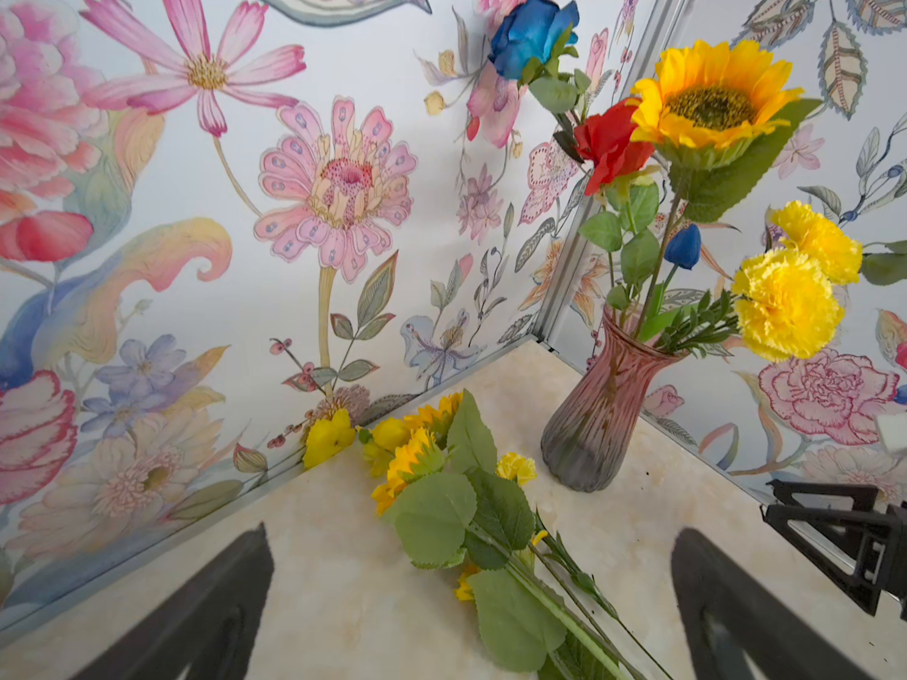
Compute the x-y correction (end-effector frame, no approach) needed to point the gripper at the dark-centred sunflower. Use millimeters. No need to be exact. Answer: right: 143 millimetres, up: 87 millimetres
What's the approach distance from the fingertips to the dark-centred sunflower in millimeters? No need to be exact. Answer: 213 millimetres
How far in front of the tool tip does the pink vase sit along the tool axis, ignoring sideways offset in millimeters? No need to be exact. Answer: 319 millimetres
